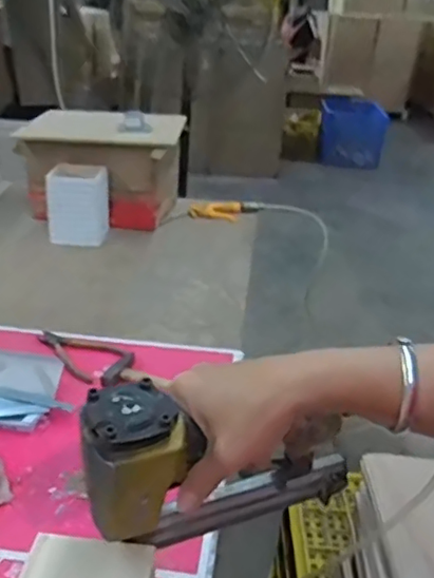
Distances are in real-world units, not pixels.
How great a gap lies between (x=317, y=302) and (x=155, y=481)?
2.404 m

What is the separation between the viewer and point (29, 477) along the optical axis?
68.8 cm

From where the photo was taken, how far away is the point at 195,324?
100.6 cm

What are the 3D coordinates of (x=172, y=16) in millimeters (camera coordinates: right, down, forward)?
(-155, -952, 2138)

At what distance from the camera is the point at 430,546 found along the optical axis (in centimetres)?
72.3

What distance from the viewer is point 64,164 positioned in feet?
4.399

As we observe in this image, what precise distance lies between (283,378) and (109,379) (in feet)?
1.589

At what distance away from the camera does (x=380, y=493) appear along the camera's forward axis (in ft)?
2.620

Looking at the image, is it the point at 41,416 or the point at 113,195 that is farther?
the point at 113,195

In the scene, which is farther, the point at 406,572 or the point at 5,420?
the point at 5,420

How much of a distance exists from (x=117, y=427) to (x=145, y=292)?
2.505 feet

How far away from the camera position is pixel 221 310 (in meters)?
1.063

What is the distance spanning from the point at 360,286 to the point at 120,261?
1711 millimetres

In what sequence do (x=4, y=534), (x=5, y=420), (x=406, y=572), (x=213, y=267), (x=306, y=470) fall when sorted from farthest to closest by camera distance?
1. (x=213, y=267)
2. (x=5, y=420)
3. (x=406, y=572)
4. (x=4, y=534)
5. (x=306, y=470)

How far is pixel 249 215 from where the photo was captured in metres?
1.564

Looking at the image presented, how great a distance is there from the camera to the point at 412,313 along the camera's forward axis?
8.933 feet

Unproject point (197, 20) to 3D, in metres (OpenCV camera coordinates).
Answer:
(-0.066, -0.917, 2.093)

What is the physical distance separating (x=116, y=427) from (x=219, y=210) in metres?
1.175

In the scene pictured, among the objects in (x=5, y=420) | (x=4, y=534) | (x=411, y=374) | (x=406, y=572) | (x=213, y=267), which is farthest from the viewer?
(x=213, y=267)

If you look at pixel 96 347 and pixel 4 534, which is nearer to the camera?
pixel 4 534

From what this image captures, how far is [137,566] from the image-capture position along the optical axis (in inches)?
17.01

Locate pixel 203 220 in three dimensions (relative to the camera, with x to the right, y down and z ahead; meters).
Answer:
(-0.033, -0.163, 1.466)

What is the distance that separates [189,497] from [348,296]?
7.776 ft
